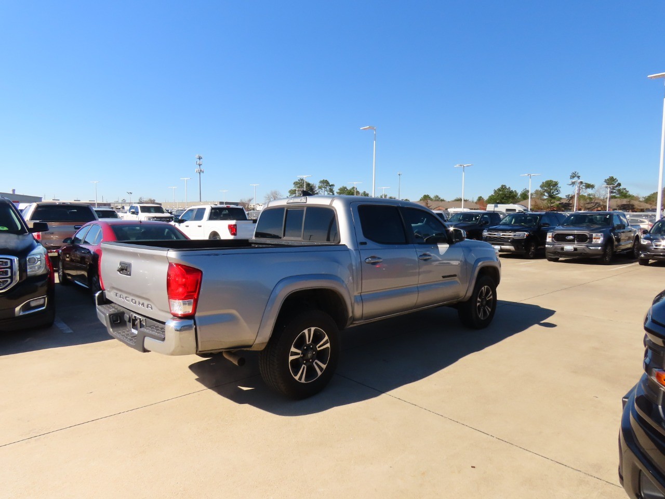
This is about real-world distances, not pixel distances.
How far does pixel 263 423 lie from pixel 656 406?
8.84 ft

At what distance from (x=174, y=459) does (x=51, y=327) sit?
4436mm

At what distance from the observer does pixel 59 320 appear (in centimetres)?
681

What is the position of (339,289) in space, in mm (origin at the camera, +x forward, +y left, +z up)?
(4207, -67, -387)

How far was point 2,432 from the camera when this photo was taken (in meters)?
3.41

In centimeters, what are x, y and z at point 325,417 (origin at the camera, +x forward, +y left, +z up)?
(370, 6, -142)

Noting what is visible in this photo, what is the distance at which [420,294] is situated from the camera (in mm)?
5250

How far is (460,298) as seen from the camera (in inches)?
236

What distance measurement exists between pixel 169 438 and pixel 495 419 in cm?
264

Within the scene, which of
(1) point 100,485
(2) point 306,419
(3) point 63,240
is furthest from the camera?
(3) point 63,240

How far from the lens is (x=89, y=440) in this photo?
130 inches

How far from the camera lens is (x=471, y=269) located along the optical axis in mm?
6078

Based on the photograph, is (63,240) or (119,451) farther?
(63,240)

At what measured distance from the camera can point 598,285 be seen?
34.6 ft

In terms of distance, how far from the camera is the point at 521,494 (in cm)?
274

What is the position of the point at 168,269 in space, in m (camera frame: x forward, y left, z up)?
(3.29, 1.24, -0.15)

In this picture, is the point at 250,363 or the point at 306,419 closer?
the point at 306,419

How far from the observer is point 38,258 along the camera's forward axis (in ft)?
19.4

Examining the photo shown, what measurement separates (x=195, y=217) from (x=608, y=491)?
1641 cm

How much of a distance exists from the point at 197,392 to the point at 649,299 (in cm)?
898

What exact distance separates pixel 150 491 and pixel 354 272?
2.50m

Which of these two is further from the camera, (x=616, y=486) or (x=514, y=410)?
(x=514, y=410)

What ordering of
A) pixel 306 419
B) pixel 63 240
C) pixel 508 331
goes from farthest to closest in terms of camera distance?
pixel 63 240 > pixel 508 331 > pixel 306 419
